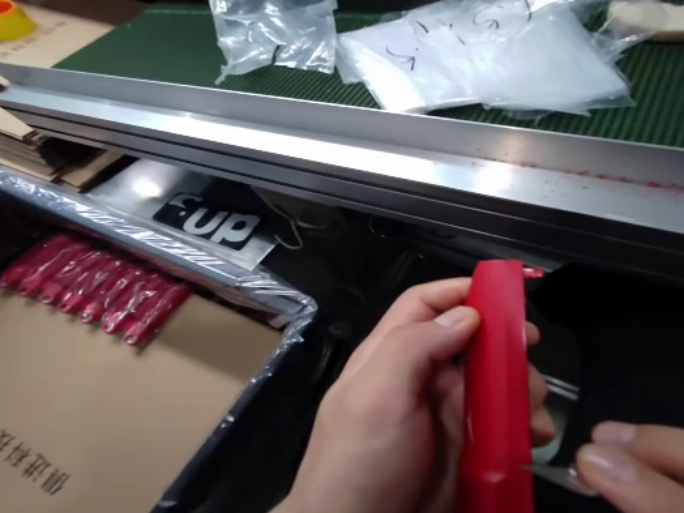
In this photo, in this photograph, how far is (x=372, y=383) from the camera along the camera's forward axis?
0.14m

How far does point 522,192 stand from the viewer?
0.820 ft

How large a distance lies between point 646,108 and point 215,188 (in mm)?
565

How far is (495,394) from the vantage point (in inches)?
5.75

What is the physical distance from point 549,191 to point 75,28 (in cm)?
96.5

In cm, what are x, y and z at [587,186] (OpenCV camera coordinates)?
(14.9, -5.6, 24.0)

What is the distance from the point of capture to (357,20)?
0.42 m

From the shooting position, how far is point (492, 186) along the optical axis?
0.849 ft

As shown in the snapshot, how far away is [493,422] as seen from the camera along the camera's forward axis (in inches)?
5.66

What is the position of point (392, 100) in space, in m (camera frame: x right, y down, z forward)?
(0.041, -0.168, 0.319)

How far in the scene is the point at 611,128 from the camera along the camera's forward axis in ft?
0.88

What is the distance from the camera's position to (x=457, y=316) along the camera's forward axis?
15.7 centimetres

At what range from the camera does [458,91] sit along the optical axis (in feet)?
0.99

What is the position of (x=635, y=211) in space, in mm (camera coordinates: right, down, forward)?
(167, -34, 226)
